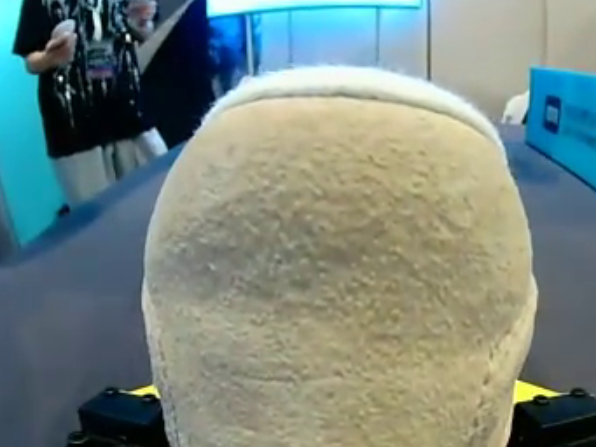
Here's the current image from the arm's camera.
Query: depth of point (184, 55)
[m] Roughly is fine. Return JSON.
Result: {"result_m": 1.76}
Query: Find the depth of point (563, 281). [m] Roughly is fine. Return JSON.
Result: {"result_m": 0.19}
Query: How much is the distance from point (84, 194) to point (103, 268)? [m] Roughly is fine. Return JSON.
Result: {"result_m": 0.88}
Query: Order point (595, 4) and point (103, 268) by distance to the camera: which is closest? Return JSON.
Result: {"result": "point (103, 268)"}
Query: what's the real distance point (563, 281) to point (595, 4)
[m] Roughly is fine. Return JSON.
Result: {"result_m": 2.13}
Query: the depth at point (69, 432)? [m] Roughly is fine. Return JSON.
Result: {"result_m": 0.13}
Query: What's the z-distance of point (84, 194) from the camera? [m] Roughly is fine. Return JSON.
Result: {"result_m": 0.98}
